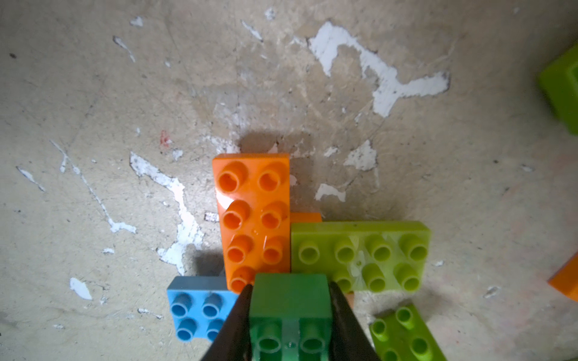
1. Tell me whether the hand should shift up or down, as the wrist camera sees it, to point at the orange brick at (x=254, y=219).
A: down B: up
B: up
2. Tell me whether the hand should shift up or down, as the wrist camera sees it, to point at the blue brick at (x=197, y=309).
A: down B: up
A: down
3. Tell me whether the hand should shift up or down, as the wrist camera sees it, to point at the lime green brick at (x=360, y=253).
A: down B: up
B: up
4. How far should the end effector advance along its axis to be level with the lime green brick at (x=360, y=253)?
0.7 centimeters.
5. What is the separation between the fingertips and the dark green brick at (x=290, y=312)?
1.8 centimeters.
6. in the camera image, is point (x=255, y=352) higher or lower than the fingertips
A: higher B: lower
B: lower
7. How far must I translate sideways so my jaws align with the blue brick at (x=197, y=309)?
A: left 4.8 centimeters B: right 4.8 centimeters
A: left 4.8 centimeters
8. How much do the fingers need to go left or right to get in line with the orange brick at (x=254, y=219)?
Left 1.5 centimeters.
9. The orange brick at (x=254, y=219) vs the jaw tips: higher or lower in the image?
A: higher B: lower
A: higher
